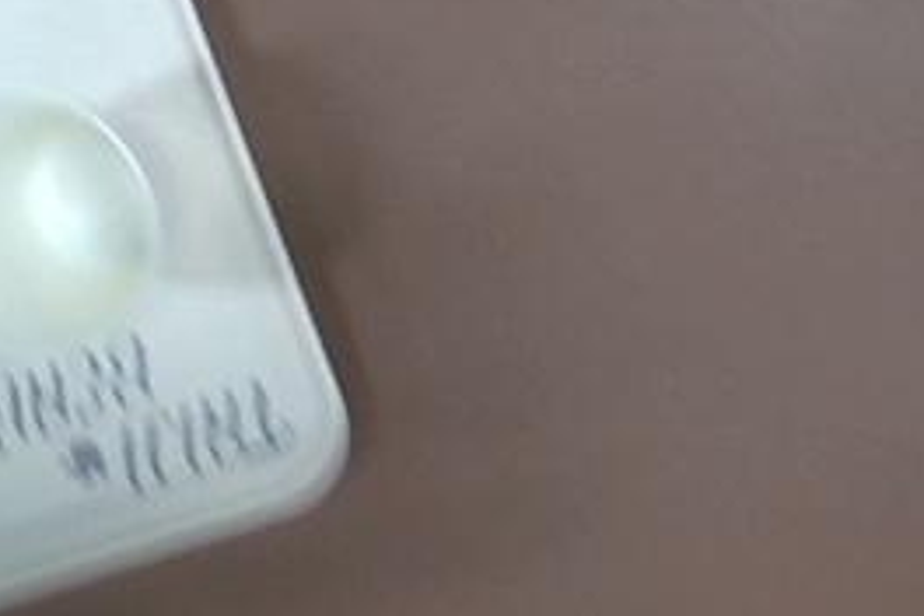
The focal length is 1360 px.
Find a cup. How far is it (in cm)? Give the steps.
Position in the image: (22, 211)
Edges: (22, 89), (22, 351)
Apparent size = 351 - 89 = 262 px
Physical size ≈ 8.4 cm
Distance = focal length · physical size / apparent size = 1360 · 8.4 / 262 = 43.6 cm
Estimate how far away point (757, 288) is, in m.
0.464
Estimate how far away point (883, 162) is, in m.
0.453
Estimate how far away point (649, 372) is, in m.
0.472
